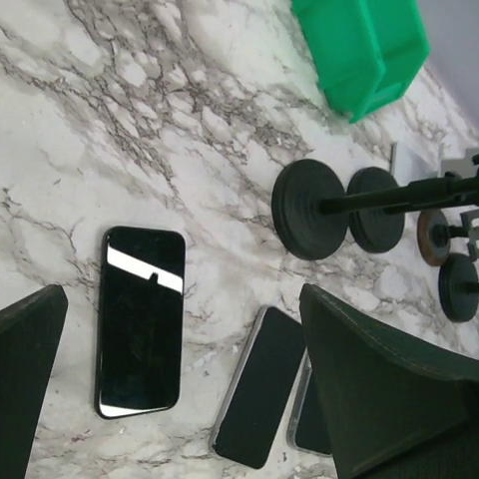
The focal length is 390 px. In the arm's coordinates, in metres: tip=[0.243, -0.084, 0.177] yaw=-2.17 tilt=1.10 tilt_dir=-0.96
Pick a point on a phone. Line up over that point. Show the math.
Phone: pixel (139, 349)
Spot straight below the gripper: (63, 291)
Error right in the picture ≈ 0.060 m
Error up in the picture ≈ -0.046 m
Picture right, in the arm's axes = (cos(yaw), sin(yaw)) = (cos(-2.17), sin(-2.17)) = (-0.564, -0.826)
Picture up, in the arm's axes = (-sin(yaw), cos(yaw)) = (0.826, -0.564)
Move = error right × picture right + error up × picture up = 0.060 × (-0.564, -0.826) + (-0.046) × (0.826, -0.564) = (-0.072, -0.024) m
New position = tip + move = (0.243, -0.084) + (-0.072, -0.024) = (0.171, -0.108) m
Distance to move = √((-0.072)² + (-0.024)²) = 0.076 m
Lined up already (within 0.02 m)? 0.076 ≥ 0.02, so no
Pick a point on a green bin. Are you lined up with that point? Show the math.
Green bin: pixel (369, 44)
Spot straight below the gripper: (63, 291)
Error right in the picture ≈ 0.274 m
Error up in the picture ≈ 0.249 m
Picture right, in the arm's axes = (cos(yaw), sin(yaw)) = (cos(-2.17), sin(-2.17)) = (-0.564, -0.826)
Picture up, in the arm's axes = (-sin(yaw), cos(yaw)) = (0.826, -0.564)
Move = error right × picture right + error up × picture up = 0.274 × (-0.564, -0.826) + 0.249 × (0.826, -0.564) = (0.051, -0.367) m
New position = tip + move = (0.243, -0.084) + (0.051, -0.367) = (0.294, -0.451) m
Distance to move = √(0.051² + (-0.367)²) = 0.371 m
Lined up (within 0.02 m)? 0.371 ≥ 0.02, so no
